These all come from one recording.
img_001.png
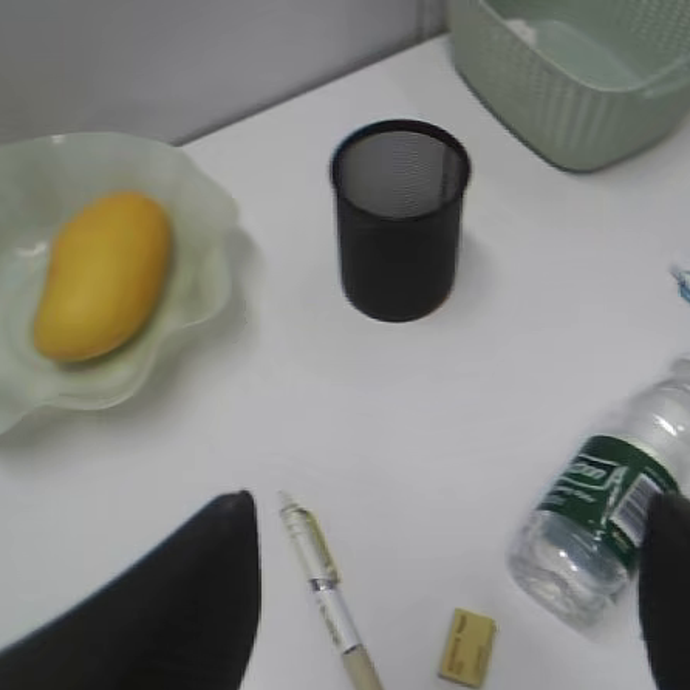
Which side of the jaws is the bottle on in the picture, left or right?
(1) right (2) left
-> (1) right
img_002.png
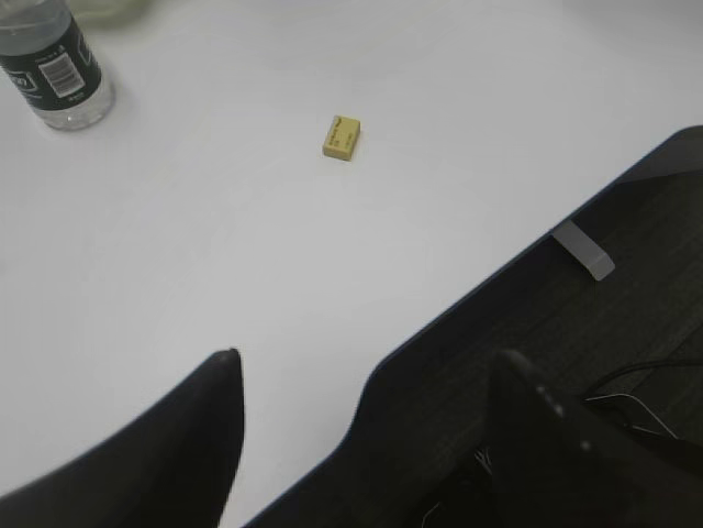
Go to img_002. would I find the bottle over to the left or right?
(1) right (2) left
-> (2) left
